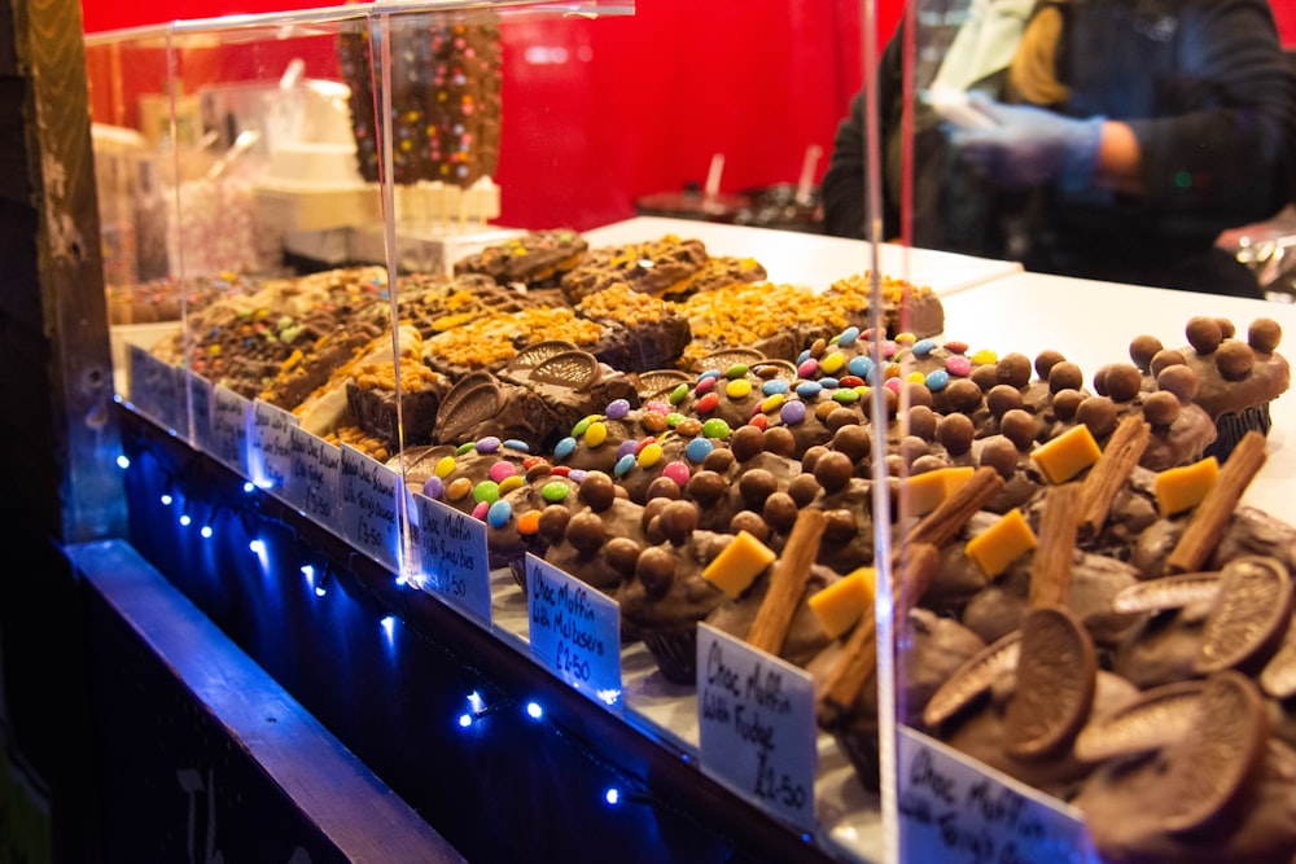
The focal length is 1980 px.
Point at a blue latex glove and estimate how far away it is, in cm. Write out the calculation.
Pixel: (1030, 145)
Endpoints: (950, 136), (1097, 153)
Size in the image = sqrt((1097 - 950)^2 + (153 - 136)^2) = 148 px
Actual size: about 16.0 cm
Depth = focal length * actual size / size in the image = 1980 * 16.0 / 148 = 214.1 cm
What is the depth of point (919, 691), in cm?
156.6
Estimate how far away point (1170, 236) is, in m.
2.751
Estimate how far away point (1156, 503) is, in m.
1.759
